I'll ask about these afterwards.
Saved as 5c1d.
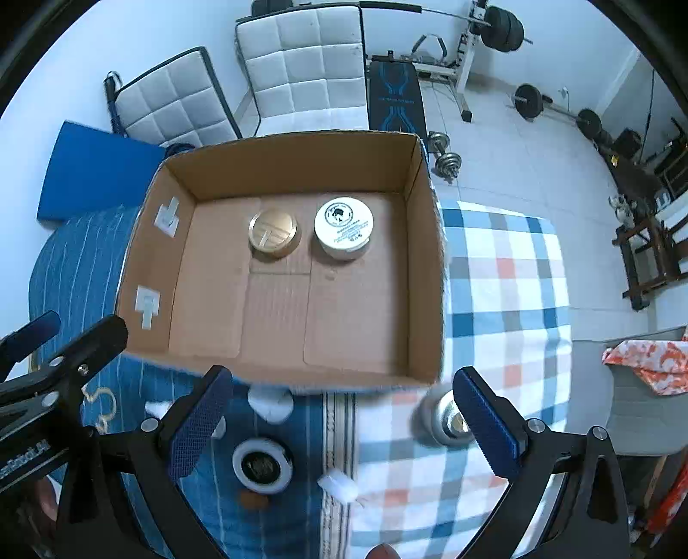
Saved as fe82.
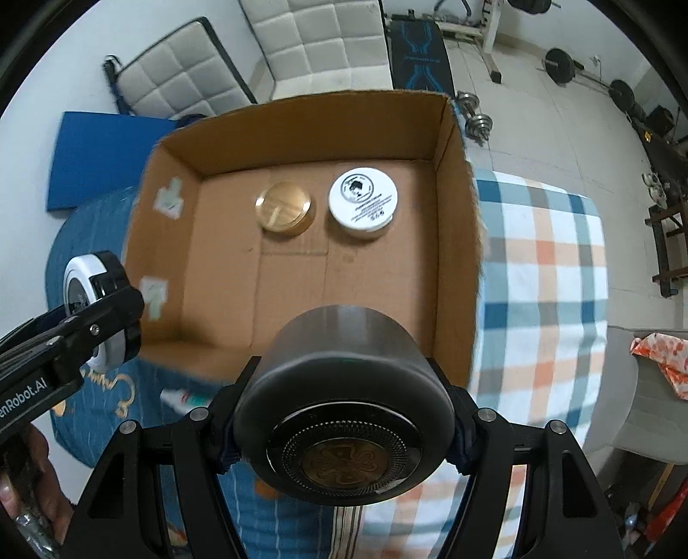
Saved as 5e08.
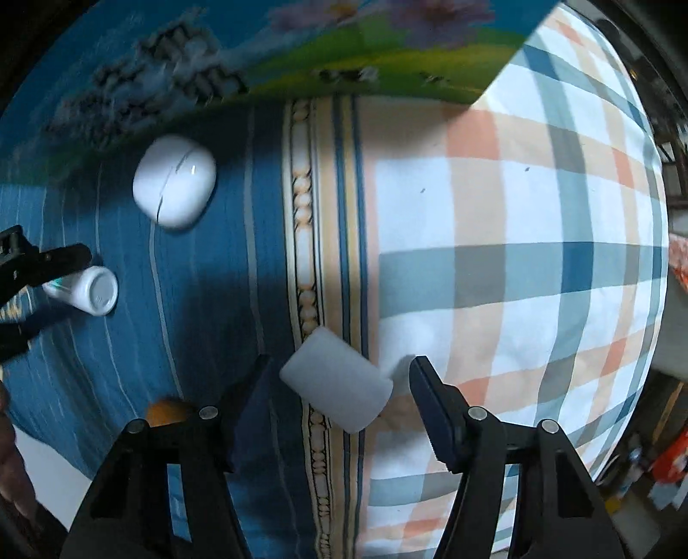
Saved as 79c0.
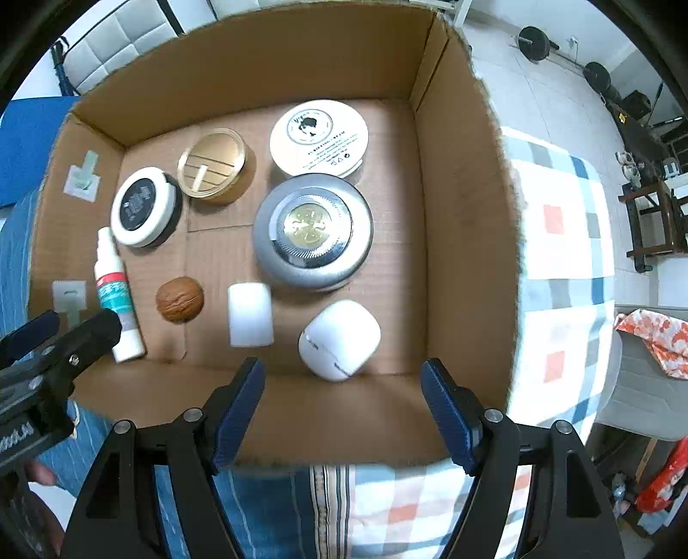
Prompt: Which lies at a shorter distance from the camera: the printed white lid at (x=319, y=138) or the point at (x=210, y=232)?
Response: Looks like the printed white lid at (x=319, y=138).

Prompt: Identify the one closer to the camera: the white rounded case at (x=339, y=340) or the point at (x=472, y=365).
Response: The point at (x=472, y=365) is in front.

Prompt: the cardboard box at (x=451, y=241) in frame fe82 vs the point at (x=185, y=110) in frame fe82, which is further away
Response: The point at (x=185, y=110) in frame fe82 is deeper.

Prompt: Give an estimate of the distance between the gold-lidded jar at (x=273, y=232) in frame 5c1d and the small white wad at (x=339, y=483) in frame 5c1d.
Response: Close to 12.3 inches.

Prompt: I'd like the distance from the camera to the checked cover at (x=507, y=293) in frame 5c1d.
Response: About 12.1 inches from the camera.

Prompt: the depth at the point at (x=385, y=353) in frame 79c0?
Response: Its depth is about 7.7 inches.

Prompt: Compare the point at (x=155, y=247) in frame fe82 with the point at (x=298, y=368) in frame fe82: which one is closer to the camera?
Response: Closer: the point at (x=298, y=368) in frame fe82

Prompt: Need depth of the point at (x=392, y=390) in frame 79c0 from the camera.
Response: Roughly 6.4 inches.

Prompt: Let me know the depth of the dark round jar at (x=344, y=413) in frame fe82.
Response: I'd estimate 2.6 inches.

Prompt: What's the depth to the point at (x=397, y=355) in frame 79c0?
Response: Around 7.7 inches.

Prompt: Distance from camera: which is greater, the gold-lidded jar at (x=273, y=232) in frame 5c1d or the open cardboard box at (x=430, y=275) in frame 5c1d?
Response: The gold-lidded jar, I'd say.

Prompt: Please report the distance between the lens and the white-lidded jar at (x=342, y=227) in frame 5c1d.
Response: It's about 11.6 inches away.

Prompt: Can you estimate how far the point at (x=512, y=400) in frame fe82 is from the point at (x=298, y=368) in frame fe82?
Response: ~11.5 inches

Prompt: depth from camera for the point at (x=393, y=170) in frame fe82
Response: The depth is 11.1 inches.

